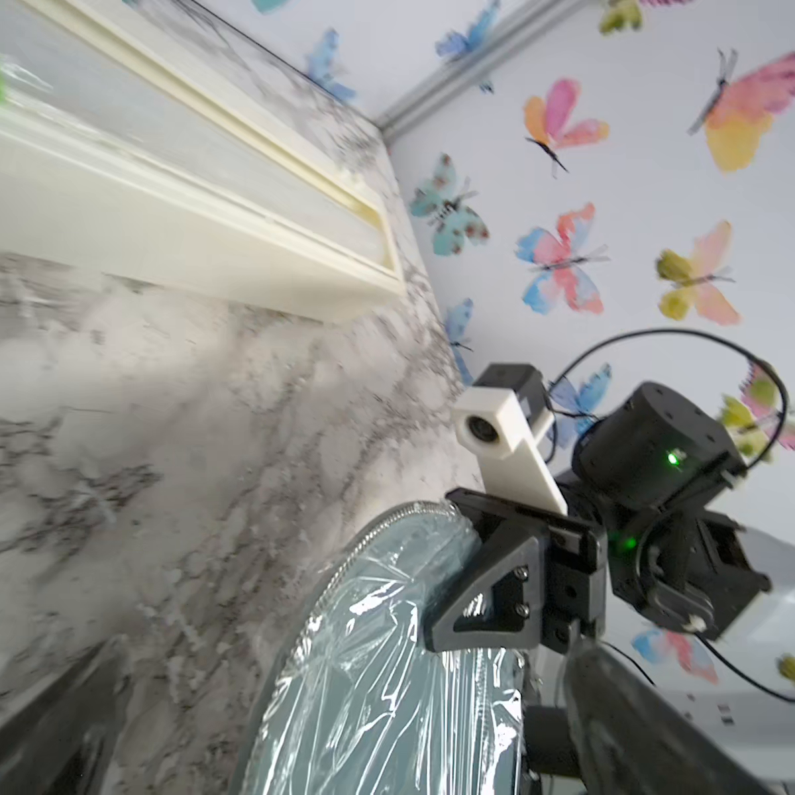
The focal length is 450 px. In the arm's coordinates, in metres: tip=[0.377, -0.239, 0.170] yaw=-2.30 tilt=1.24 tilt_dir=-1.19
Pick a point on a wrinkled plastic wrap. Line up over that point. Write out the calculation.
Wrinkled plastic wrap: at (385, 619)
Going straight down, the gripper lands at: (29, 673)
Offset right in the image ≈ 0.076 m
Offset up in the image ≈ 0.017 m
Image right, in the arm's axes = (cos(yaw), sin(yaw)) = (cos(-2.30), sin(-2.30)) = (-0.666, -0.746)
Image up, in the arm's axes = (-sin(yaw), cos(yaw)) = (0.746, -0.666)
Move = offset right × image right + offset up × image up = 0.076 × (-0.666, -0.746) + 0.017 × (0.746, -0.666) = (-0.038, -0.068) m
Target = tip + move = (0.377, -0.239) + (-0.038, -0.068) = (0.339, -0.307) m
Length of the move = √((-0.038)² + (-0.068)²) = 0.078 m
Lined up before the move (within 0.02 m)? 0.078 ≥ 0.02, so no
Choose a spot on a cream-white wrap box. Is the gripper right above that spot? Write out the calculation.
Cream-white wrap box: at (111, 171)
Going straight down, the gripper lands at: (29, 673)
Offset right in the image ≈ -0.056 m (measured parallel to the ground, though from here the point appears right of the landing spot)
Offset up in the image ≈ 0.156 m
Image right, in the arm's axes = (cos(yaw), sin(yaw)) = (cos(-2.30), sin(-2.30)) = (-0.666, -0.746)
Image up, in the arm's axes = (-sin(yaw), cos(yaw)) = (0.746, -0.666)
Move = offset right × image right + offset up × image up = -0.056 × (-0.666, -0.746) + 0.156 × (0.746, -0.666) = (0.154, -0.062) m
Target = tip + move = (0.377, -0.239) + (0.154, -0.062) = (0.531, -0.301) m
Length of the move = √(0.154² + (-0.062)²) = 0.166 m
Lined up (within 0.02 m)? 0.166 ≥ 0.02, so no
